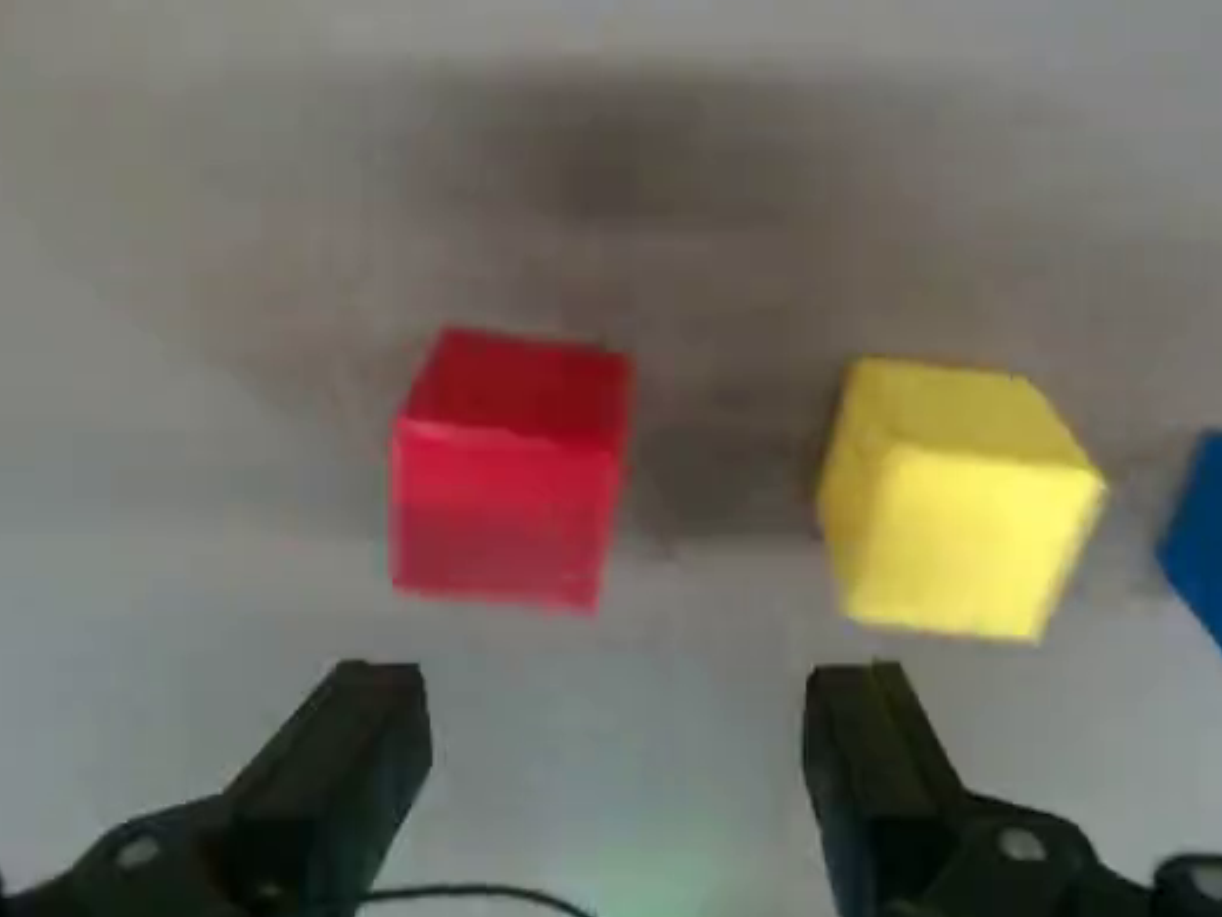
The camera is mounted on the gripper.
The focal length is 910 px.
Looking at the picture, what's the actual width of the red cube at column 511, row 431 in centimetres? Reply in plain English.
About 4.8 cm, judging by the image.

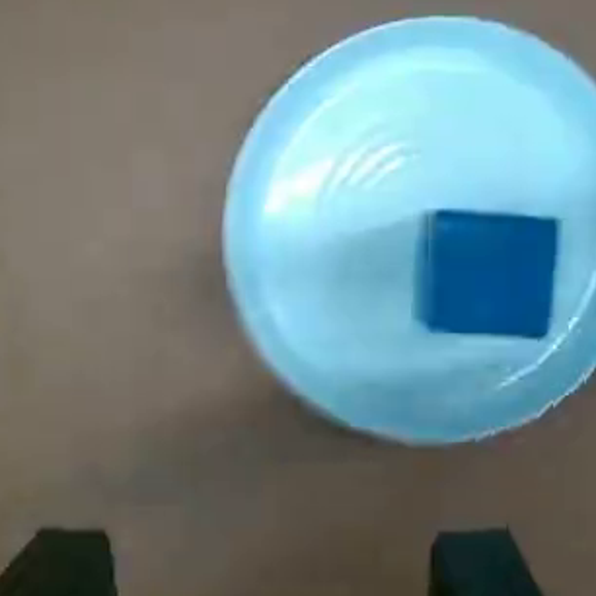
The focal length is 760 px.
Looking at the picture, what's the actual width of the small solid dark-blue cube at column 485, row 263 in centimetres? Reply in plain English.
About 5.3 cm, judging by the image.

